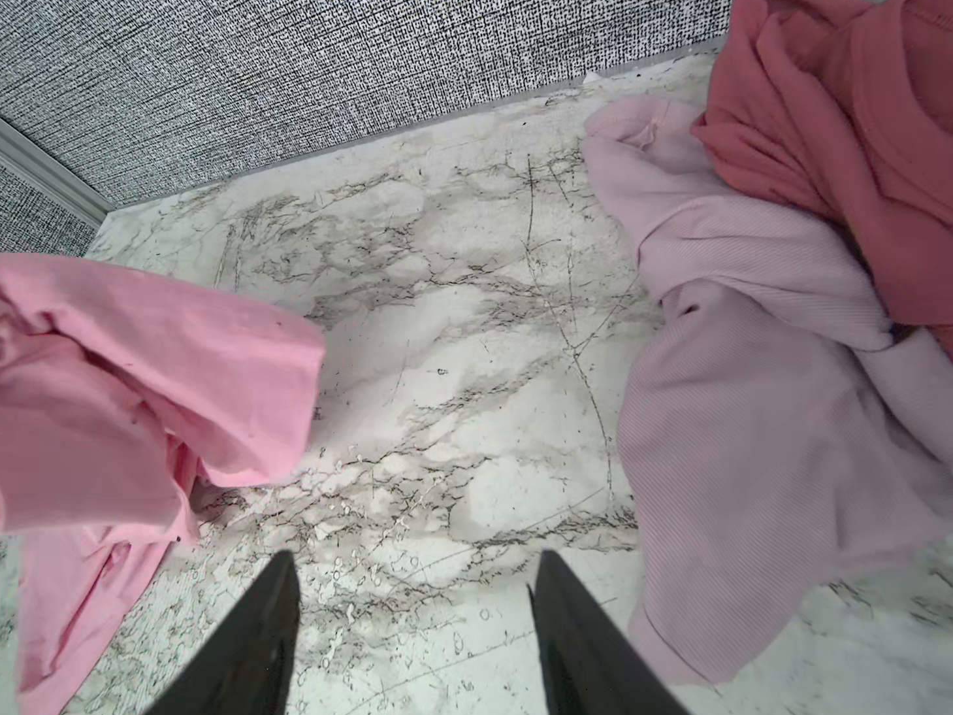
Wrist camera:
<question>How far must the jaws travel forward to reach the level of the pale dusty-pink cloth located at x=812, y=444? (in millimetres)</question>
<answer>Approximately 100 mm.</answer>
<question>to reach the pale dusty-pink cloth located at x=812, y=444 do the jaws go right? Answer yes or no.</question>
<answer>yes</answer>
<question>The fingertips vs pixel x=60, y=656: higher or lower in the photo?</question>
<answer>Higher.</answer>
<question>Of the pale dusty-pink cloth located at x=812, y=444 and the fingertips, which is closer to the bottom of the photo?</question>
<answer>The fingertips.</answer>
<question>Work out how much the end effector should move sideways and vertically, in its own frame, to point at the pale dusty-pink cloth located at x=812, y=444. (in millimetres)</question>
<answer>Right: 191 mm / down: 54 mm.</answer>
